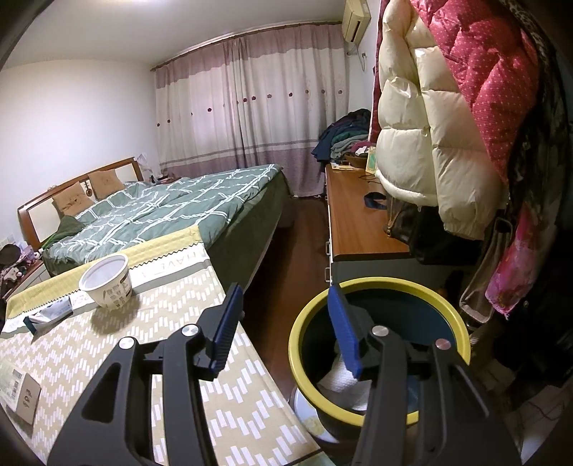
is the green quilt at (172, 212) behind the yellow-rimmed bin at (297, 344) depth-wise
Yep.
is the wooden dresser at (358, 222) behind the cup at (106, 287) depth-wise
Yep.
is the point at (462, 219) behind the point at (235, 57) depth-wise
Nope.
is the point at (188, 163) behind the point at (101, 180) depth-wise
Yep.
